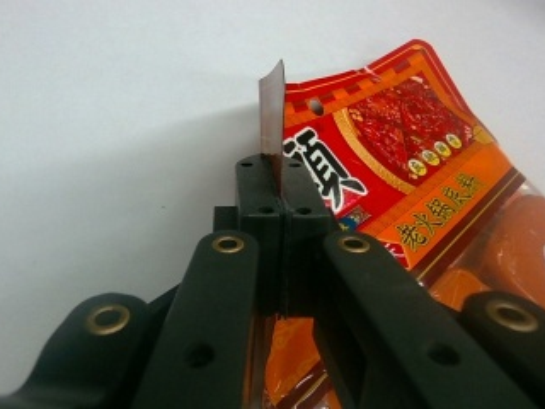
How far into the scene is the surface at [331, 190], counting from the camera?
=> Looks like 13.9cm.
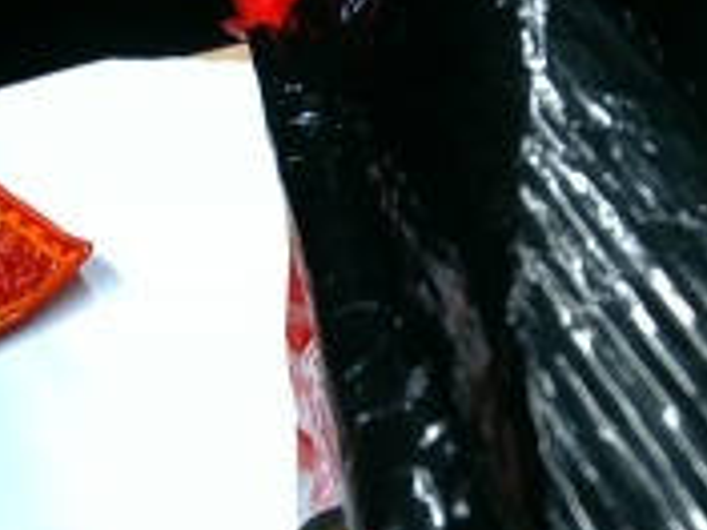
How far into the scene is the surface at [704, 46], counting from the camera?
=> Looks like 149.0cm.
